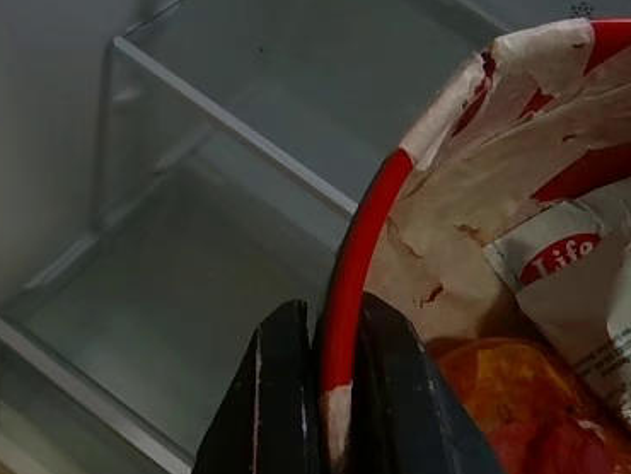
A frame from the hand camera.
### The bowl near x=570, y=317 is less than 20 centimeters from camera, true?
yes

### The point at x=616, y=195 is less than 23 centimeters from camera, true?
yes

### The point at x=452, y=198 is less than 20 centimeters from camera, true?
yes

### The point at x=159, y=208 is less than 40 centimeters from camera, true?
no

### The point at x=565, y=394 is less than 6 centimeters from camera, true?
no

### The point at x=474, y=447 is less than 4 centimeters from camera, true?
no

